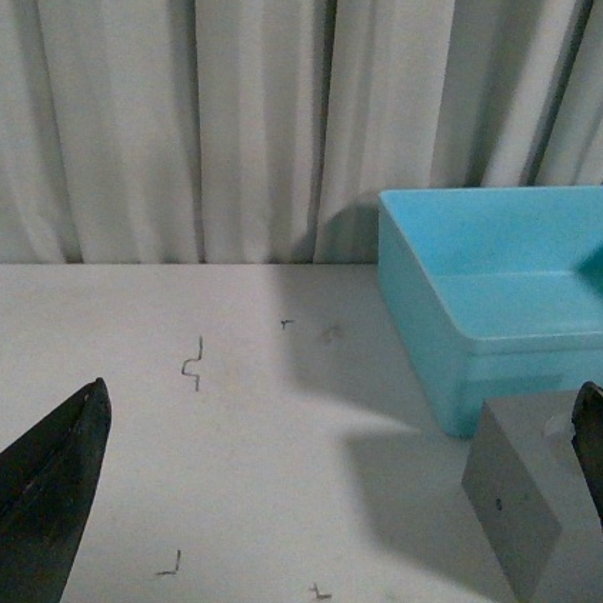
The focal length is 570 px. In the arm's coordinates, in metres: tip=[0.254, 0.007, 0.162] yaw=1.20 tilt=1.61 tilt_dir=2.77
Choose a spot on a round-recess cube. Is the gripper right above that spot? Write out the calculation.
Round-recess cube: pixel (525, 500)
Where the gripper would land: below the picture
Offset right in the picture: about 0.134 m
Offset up in the picture: about 0.137 m
Picture right, in the arm's axes = (cos(yaw), sin(yaw)) = (cos(1.20), sin(1.20)) = (0.362, 0.932)
Picture up, in the arm's axes = (-sin(yaw), cos(yaw)) = (-0.932, 0.362)
Move = offset right * picture right + offset up * picture up = 0.134 * (0.362, 0.932) + 0.137 * (-0.932, 0.362) = (-0.079, 0.174) m
Target = tip + move = (0.254, 0.007) + (-0.079, 0.174) = (0.175, 0.181) m
Length of the move = sqrt((-0.079)^2 + 0.174^2) = 0.191 m
Lined up (within 0.02 m)? 0.191 >= 0.02, so no
